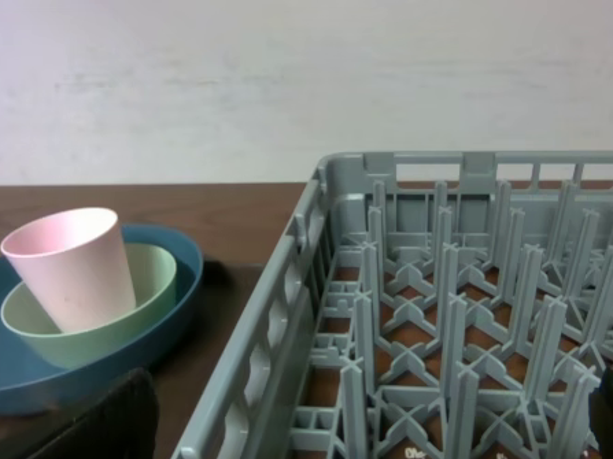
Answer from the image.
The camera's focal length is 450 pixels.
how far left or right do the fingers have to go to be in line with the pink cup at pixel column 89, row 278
left by 7.8in
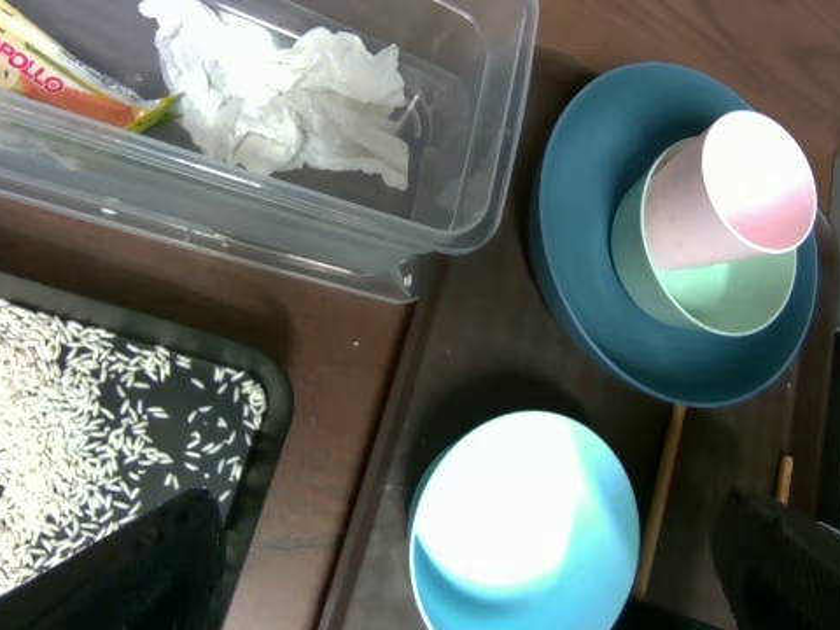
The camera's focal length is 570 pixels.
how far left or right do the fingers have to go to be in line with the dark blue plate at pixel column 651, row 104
right by 4.6in
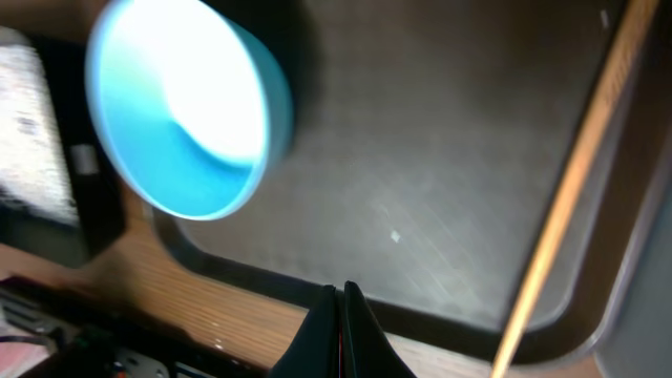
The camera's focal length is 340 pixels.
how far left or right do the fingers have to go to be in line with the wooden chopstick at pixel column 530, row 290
right by 4.0in
